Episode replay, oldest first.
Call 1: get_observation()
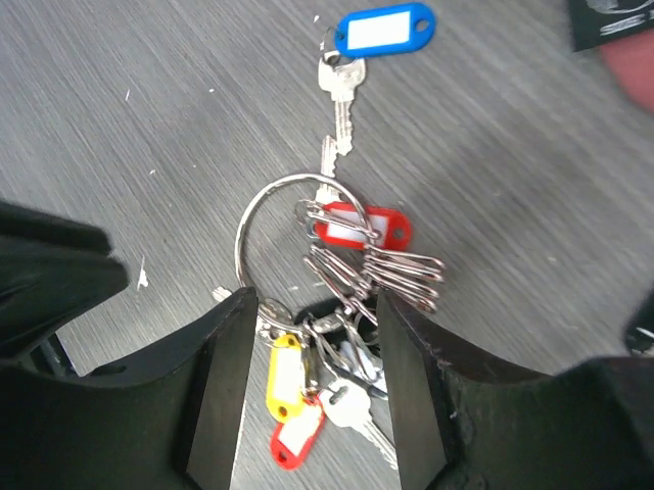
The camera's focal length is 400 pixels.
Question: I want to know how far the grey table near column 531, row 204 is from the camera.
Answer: 17.0 cm

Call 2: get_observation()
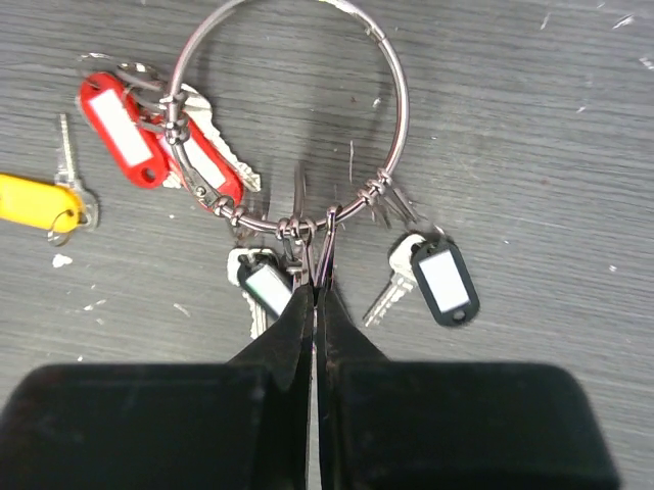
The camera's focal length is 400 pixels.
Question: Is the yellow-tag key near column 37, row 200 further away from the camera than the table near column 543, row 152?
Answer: yes

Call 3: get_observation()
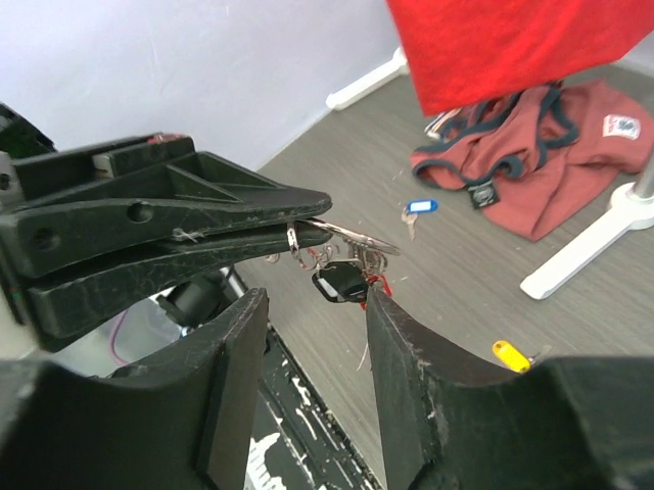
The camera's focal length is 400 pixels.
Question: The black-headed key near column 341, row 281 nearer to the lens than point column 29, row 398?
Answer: no

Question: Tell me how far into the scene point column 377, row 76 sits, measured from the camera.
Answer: 81.2 cm

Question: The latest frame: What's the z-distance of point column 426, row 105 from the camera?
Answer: 55.4 cm

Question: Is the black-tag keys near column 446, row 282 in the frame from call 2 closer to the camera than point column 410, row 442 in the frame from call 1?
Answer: no

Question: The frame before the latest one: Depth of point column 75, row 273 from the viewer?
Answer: 20.2 cm

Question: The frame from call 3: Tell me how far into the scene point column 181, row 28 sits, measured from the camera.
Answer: 65.4 cm

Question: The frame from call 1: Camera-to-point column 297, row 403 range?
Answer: 21.4 cm

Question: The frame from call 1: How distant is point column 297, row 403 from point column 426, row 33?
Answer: 19.4 cm

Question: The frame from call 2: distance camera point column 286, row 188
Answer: 17.2 cm

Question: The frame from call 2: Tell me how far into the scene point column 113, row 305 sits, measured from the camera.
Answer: 20.8 cm

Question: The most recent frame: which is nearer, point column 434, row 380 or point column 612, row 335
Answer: point column 434, row 380

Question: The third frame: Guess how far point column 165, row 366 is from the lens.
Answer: 7.5 cm

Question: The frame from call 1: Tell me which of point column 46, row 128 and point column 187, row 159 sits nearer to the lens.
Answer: point column 187, row 159

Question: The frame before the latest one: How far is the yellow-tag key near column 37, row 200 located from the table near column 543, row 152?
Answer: 21.9 cm

